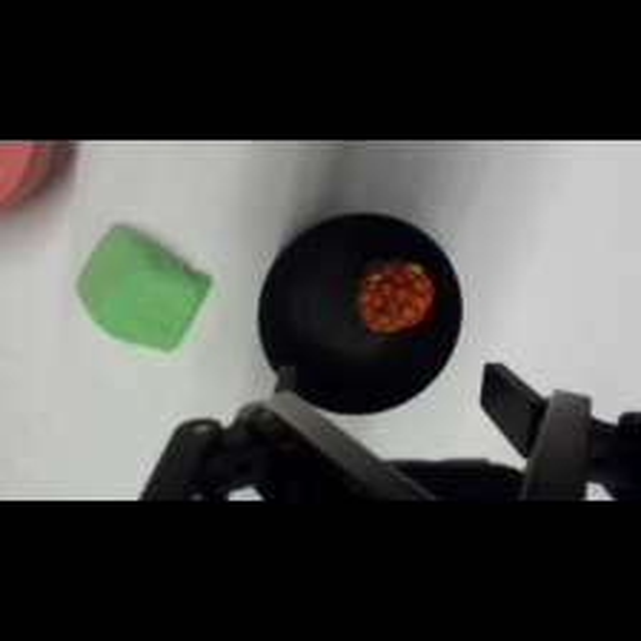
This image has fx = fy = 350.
The z-distance from the camera to the red ball near x=396, y=296 is 12.0 inches.
The z-distance from the camera to point x=213, y=336 is 13.5 inches.
The z-distance from the camera to the black bowl near x=307, y=359 is 13.3 inches.
The z-distance from the camera to the white worktop near x=573, y=230 is 14.0 inches.
The z-distance from the camera to point x=90, y=344 is 13.1 inches.
The z-distance from the camera to point x=187, y=379 is 13.8 inches.
